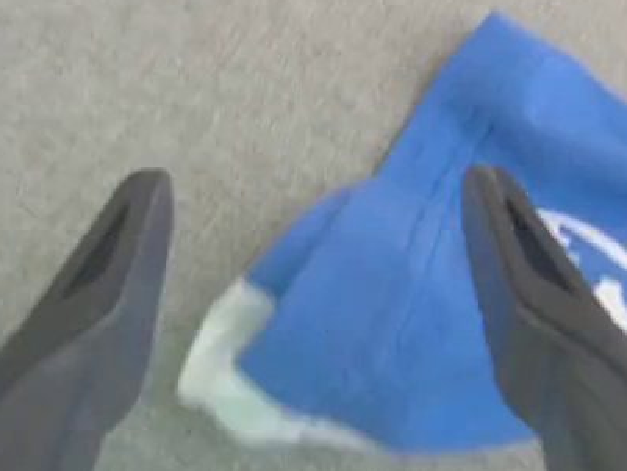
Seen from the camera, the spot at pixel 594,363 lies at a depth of 0.079m.
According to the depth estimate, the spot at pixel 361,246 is 0.166m from the camera.
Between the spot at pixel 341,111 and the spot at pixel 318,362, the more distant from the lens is the spot at pixel 341,111.
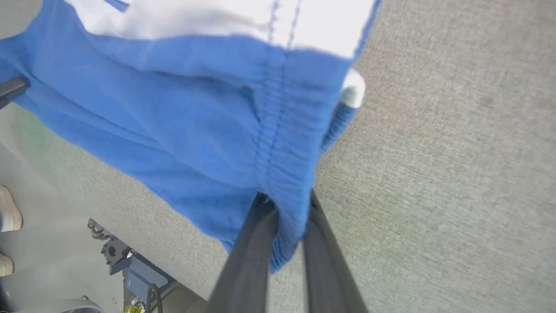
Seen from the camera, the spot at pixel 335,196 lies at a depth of 0.123m.
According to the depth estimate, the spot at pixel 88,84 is 0.148m from the camera.
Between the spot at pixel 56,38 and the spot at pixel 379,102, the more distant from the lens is the spot at pixel 56,38.
